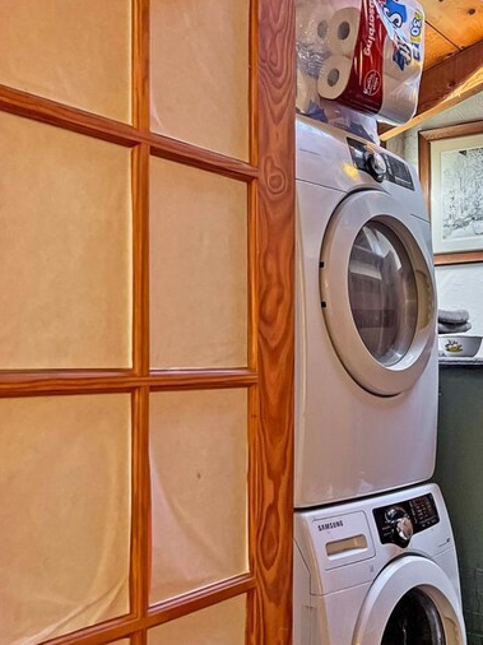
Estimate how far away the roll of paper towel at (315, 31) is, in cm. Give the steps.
Opposite edges: (314, 6), (314, 51)
Physical size: about 10.8 cm
Size in pixels = 51 - 6 = 45 px
Focal length: about 780 px
Distance from the camera = focal length * physical size / size in pixels = 780 * 10.8 / 45 = 187.2 cm
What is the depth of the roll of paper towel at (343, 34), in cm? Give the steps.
Opposite edges: (343, 8), (343, 55)
Physical size: about 11.0 cm
Size in pixels = 55 - 8 = 47 px
Distance from the camera = focal length * physical size / size in pixels = 780 * 11.0 / 47 = 182.6 cm
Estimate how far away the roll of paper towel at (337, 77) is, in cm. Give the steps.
Opposite edges: (341, 55), (327, 99)
Physical size: about 11.3 cm
Size in pixels = sqrt((341 - 327)^2 + (99 - 55)^2) = 46 px
Distance from the camera = focal length * physical size / size in pixels = 780 * 11.3 / 46 = 191.6 cm
